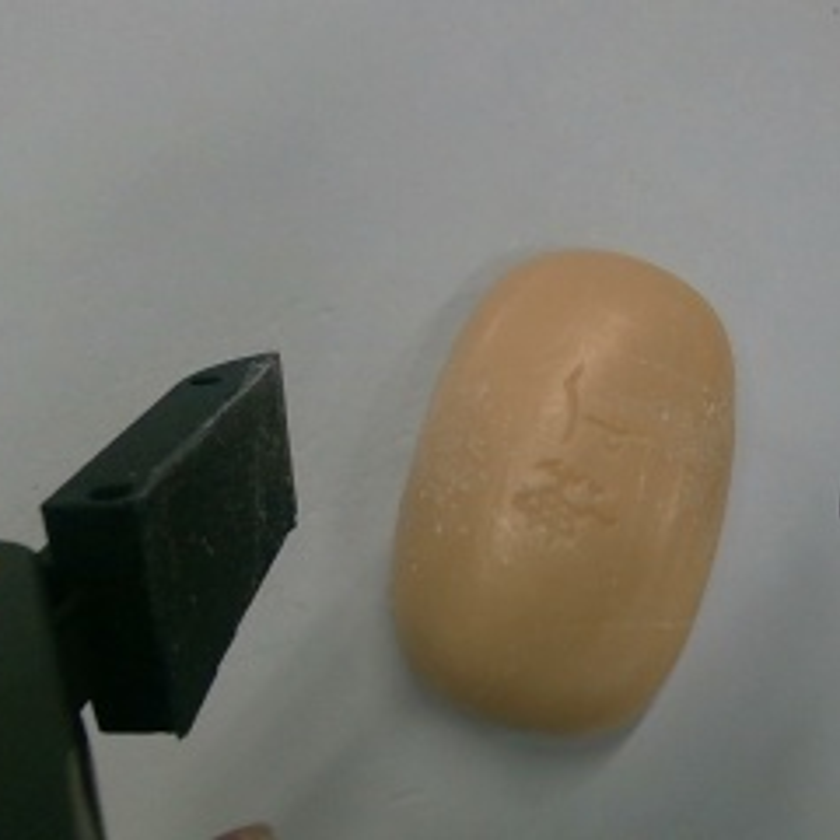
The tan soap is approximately 5.6 centimeters in width.
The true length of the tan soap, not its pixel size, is 9.0 centimeters.
